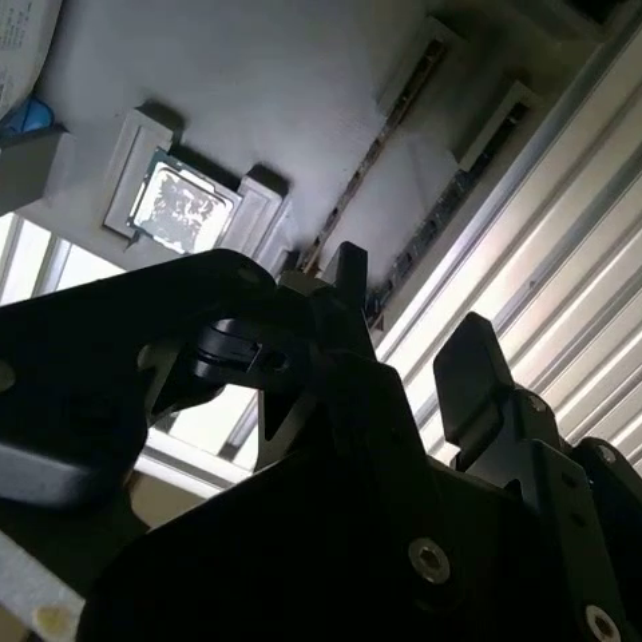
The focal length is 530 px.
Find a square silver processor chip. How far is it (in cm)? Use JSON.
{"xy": [183, 210], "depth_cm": 21.3}
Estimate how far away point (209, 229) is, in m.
0.217
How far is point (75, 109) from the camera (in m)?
0.205
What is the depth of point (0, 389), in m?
0.063
